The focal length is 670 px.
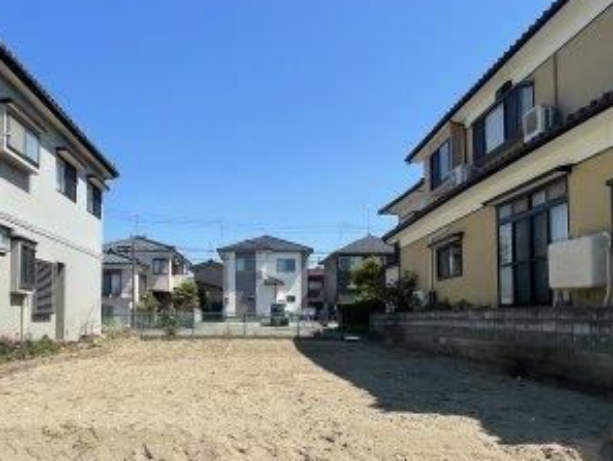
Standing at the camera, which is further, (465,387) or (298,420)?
(465,387)

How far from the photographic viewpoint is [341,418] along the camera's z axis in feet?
23.0

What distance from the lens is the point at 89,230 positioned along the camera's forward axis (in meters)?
22.8

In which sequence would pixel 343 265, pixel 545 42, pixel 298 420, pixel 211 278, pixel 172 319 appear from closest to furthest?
pixel 298 420
pixel 545 42
pixel 172 319
pixel 343 265
pixel 211 278

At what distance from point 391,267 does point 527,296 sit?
13.6 metres

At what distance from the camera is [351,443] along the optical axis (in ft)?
19.3

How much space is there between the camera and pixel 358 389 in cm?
961

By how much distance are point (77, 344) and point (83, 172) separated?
643cm

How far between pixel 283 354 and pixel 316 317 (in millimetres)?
31662

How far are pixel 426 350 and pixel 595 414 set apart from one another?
31.3ft

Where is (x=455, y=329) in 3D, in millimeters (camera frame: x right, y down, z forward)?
(3200, 2221, 14869)

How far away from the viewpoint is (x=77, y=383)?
9695 millimetres

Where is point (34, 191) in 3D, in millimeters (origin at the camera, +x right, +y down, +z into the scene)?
(-7224, -1017, 17179)

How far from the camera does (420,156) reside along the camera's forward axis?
81.0 ft

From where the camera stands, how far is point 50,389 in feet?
29.3

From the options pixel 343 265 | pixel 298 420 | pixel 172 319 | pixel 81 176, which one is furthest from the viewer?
pixel 343 265

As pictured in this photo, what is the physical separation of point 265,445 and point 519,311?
6852mm

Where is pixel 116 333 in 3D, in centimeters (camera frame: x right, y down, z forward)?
(-738, 401, 2493)

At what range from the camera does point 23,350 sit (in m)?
14.2

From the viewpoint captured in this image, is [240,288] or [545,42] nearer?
[545,42]

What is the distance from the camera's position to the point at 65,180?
2027 centimetres

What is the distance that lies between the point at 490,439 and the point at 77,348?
13967 millimetres

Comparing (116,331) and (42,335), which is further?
(116,331)
